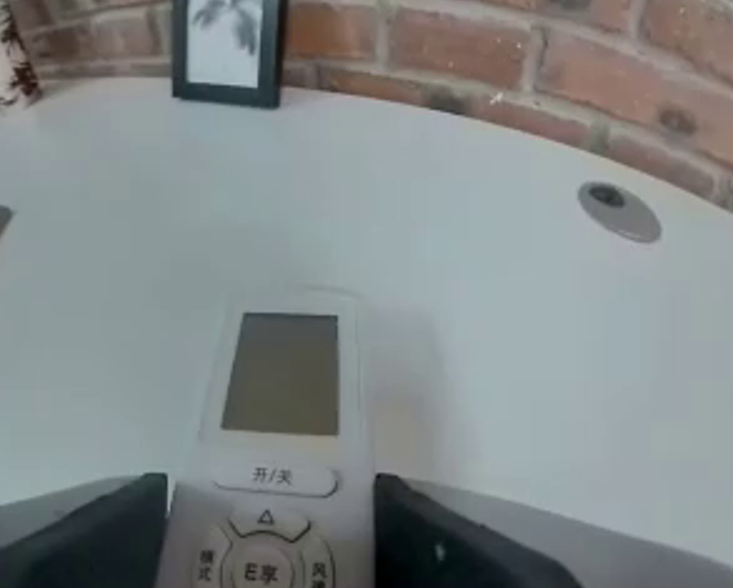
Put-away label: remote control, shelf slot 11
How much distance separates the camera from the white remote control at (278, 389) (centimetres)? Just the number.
10.2
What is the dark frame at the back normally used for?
It is normally used to display a picture.
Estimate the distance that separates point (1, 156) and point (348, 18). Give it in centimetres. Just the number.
35.3
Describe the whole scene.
A white remote with a blank screen and Chinese-labelled buttons is between the two dark fingers of a gripper, over a white surface. Farther back there is a small dark-framed picture of a plant, and an oval grey fitting with a dark opening sits on the right. A reddish brick wall runs along the back.
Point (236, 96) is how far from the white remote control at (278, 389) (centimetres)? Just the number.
27.7
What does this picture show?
A gripper is positioned around a white remote control on a white tabletop beside a brick wall.
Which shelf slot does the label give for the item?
The label gives shelf slot 11.
